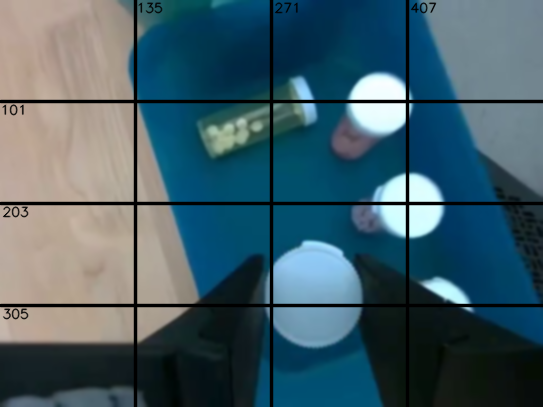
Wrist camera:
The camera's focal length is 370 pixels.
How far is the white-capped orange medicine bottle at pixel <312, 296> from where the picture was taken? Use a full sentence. The scene depth at the white-capped orange medicine bottle at pixel <312, 296> is 9.6 centimetres.
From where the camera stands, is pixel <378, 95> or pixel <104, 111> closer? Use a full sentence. The nearer to the camera, of pixel <378, 95> and pixel <104, 111>, is pixel <378, 95>.
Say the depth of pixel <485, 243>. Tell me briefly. Pixel <485, 243> is at a depth of 15.0 centimetres.
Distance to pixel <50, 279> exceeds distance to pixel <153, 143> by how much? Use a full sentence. Compared with pixel <153, 143>, pixel <50, 279> is farther from the lens by 5.8 centimetres.
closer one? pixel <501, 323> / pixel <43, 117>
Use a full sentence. Between pixel <501, 323> and pixel <43, 117>, the one that comes first in depth is pixel <501, 323>.
